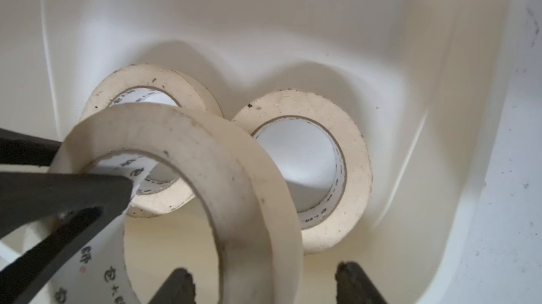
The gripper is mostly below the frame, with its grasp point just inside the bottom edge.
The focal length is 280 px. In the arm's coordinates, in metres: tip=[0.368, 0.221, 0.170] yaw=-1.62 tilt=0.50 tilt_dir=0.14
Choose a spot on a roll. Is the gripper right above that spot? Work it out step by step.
Roll: pixel (328, 220)
Spot straight below the gripper: (260, 285)
Offset right in the image ≈ 0.039 m
Offset up in the image ≈ -0.013 m, after correcting for the viewing angle (in raw pixels, the point is above the landing spot)
Image right, in the arm's axes = (cos(yaw), sin(yaw)) = (cos(-1.62), sin(-1.62)) = (-0.049, -0.999)
Image up, in the arm's axes = (-sin(yaw), cos(yaw)) = (0.999, -0.049)
Move = offset right · image right + offset up · image up = 0.039 · (-0.049, -0.999) + (-0.013) · (0.999, -0.049) = (-0.015, -0.038) m
Target = tip + move = (0.368, 0.221) + (-0.015, -0.038) = (0.353, 0.183) m
Length of the move = √((-0.015)² + (-0.038)²) = 0.041 m
Lined up (within 0.02 m)? 0.041 ≥ 0.02, so no
